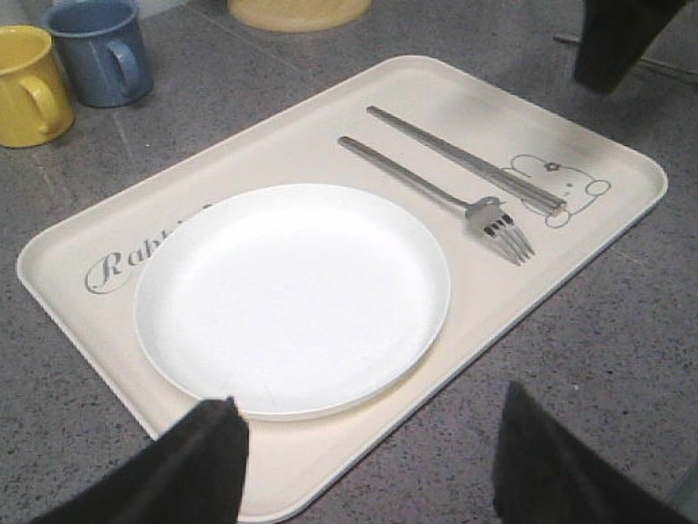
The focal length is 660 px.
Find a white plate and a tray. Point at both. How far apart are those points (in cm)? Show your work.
White plate: at (294, 298), depth ≈ 40.4 cm
Tray: at (80, 267), depth ≈ 43.0 cm
Offset across the image ≈ 14.2 cm
Depth offset = 43.0 − 40.4 = 2.6 cm
Straight-line distance = √(offset across the image² + depth offset²) = √(14.2² + 2.6²) = 14.4 cm
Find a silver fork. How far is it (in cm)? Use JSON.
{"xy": [486, 217], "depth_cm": 43.6}
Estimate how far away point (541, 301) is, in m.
0.40
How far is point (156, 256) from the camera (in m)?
0.41
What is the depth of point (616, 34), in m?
0.39
